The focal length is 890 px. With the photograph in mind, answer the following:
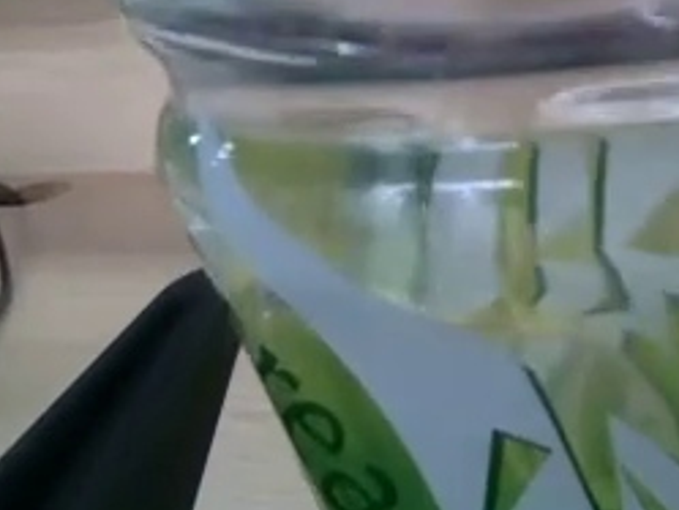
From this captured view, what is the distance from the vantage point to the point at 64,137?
660 millimetres

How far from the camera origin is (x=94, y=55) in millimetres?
619

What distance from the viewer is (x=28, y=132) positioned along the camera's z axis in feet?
2.20

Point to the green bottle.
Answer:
[576,377]

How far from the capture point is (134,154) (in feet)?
2.09

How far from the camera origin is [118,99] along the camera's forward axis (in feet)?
2.05

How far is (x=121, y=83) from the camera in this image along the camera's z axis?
24.38 inches
